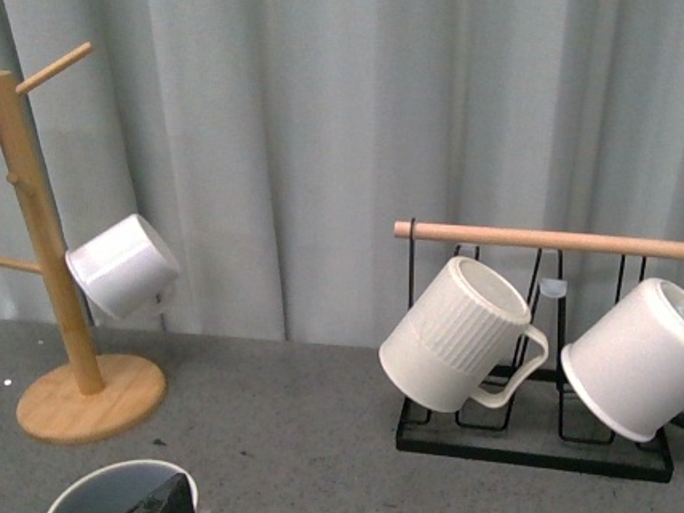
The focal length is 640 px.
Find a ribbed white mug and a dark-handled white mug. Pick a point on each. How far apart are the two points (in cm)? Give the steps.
Ribbed white mug: at (456, 339), depth ≈ 45.9 cm
Dark-handled white mug: at (648, 361), depth ≈ 43.1 cm
Gap across the image ≈ 12.9 cm
Depth gap = 45.9 − 43.1 = 2.8 cm
Total distance = √(gap across the image² + depth gap²) = √(12.9² + 2.8²) = 13.2 cm
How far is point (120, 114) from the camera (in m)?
0.61
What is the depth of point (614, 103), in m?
0.57
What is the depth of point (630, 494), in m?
0.50
